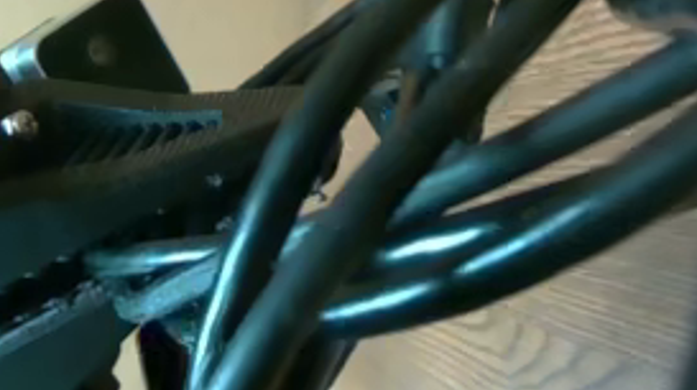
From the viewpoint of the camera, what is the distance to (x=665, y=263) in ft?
1.075

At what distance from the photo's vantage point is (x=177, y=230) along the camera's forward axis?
14.2cm

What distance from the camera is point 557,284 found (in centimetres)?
41.0

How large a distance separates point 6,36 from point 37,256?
83.4 centimetres

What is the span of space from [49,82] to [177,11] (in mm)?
788

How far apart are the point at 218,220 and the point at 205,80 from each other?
0.816m

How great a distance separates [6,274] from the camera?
136mm

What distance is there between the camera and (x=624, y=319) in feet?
1.172

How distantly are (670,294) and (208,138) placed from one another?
0.237m

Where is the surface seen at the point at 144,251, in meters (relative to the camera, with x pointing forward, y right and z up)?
(0.139, -0.035, -0.010)

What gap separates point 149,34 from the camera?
23.1 cm

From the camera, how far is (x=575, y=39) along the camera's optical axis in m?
0.377

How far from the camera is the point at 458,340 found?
0.545 meters

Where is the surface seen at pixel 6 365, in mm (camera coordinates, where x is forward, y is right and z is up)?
(142, -61, -31)

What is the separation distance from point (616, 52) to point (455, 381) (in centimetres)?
27.1

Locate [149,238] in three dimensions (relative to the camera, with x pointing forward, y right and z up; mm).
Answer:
(142, -35, -8)

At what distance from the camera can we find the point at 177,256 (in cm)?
13.6
